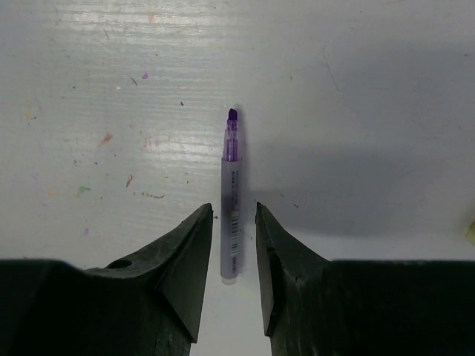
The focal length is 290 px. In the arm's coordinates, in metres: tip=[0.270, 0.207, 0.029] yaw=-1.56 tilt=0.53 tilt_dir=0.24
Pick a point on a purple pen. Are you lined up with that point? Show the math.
Purple pen: at (231, 155)
Going straight down, the gripper lands at: (237, 199)
Offset right in the image ≈ -0.003 m
Offset up in the image ≈ 0.026 m
Image right, in the arm's axes = (cos(yaw), sin(yaw)) = (cos(-1.56), sin(-1.56)) = (0.011, -1.000)
Image up, in the arm's axes = (-sin(yaw), cos(yaw)) = (1.000, 0.011)
Move = offset right * image right + offset up * image up = -0.003 * (0.011, -1.000) + 0.026 * (1.000, 0.011) = (0.026, 0.003) m
Target = tip + move = (0.270, 0.207) + (0.026, 0.003) = (0.296, 0.210) m
Length of the move = sqrt(0.026^2 + 0.003^2) = 0.026 m
Lined up (within 0.02 m)? 0.026 >= 0.02, so no
